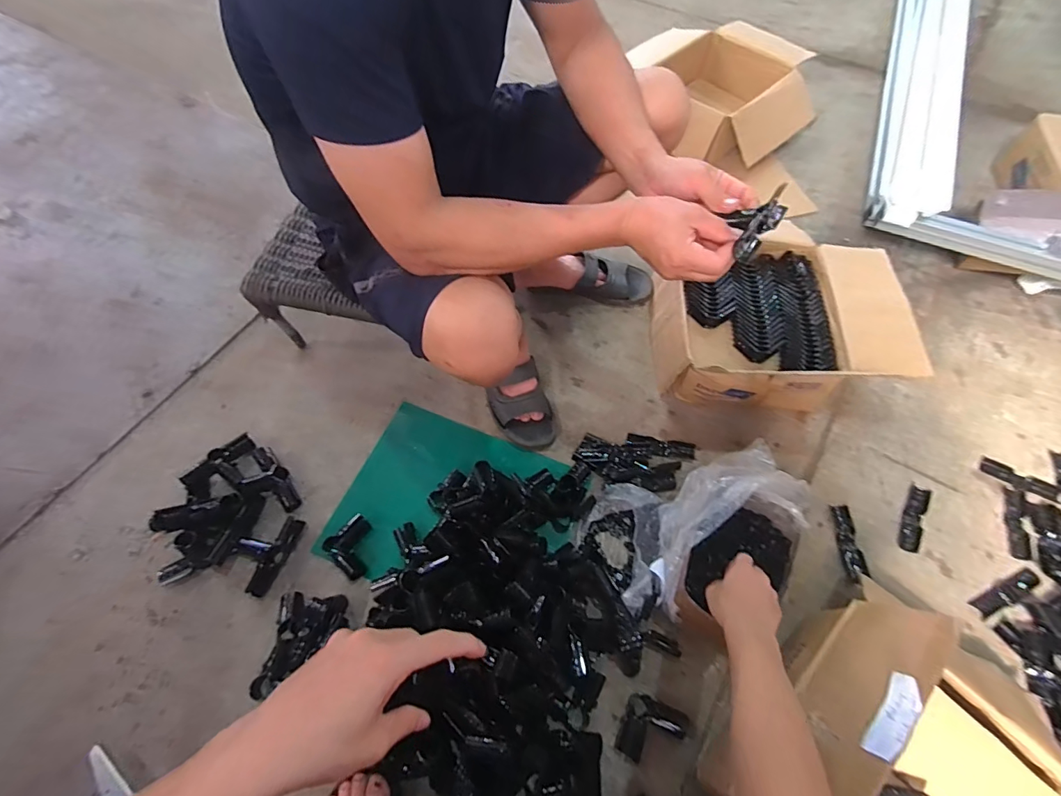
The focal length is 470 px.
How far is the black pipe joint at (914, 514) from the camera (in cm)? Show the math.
Opposite edges: (920, 487), (905, 551)
Physical size ~ 11.8 cm
Apparent size = sqrt((920 - 905)**2 + (551 - 487)**2) = 66 px
Depth = focal length * physical size / apparent size = 470 * 11.8 / 66 = 84.0 cm
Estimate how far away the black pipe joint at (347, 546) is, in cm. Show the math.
Opposite edges: (331, 561), (371, 526)
Physical size ~ 9.1 cm
Apparent size = sqrt((371 - 331)**2 + (561 - 526)**2) = 53 px
Depth = focal length * physical size / apparent size = 470 * 9.1 / 53 = 80.7 cm
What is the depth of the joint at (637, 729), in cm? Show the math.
Opposite edges: (625, 705), (687, 736)
Physical size ~ 9.9 cm
Apparent size = sqrt((687 - 625)**2 + (736 - 705)**2) = 69 px
Depth = focal length * physical size / apparent size = 470 * 9.9 / 69 = 67.4 cm
